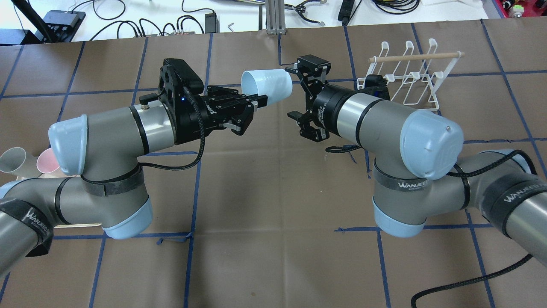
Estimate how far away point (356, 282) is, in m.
0.73
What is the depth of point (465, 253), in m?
0.74
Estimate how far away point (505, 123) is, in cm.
87.7
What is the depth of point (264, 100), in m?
0.55
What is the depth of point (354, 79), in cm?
96.7
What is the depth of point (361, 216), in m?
0.79
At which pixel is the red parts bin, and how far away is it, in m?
(531, 8), 1.143 m
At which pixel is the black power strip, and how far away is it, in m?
(345, 8), 1.201 m
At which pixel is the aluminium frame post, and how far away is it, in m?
(274, 19), 1.006 m
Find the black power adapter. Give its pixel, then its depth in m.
(211, 23), 1.202 m
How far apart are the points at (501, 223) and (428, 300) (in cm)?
42.3
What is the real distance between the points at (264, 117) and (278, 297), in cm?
50.8
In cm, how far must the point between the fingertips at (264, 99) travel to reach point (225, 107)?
9.5
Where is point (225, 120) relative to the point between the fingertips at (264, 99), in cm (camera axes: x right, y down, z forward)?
-6.1, 4.7, -7.7
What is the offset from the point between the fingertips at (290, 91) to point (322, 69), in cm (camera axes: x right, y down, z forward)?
4.5, -1.3, -10.9
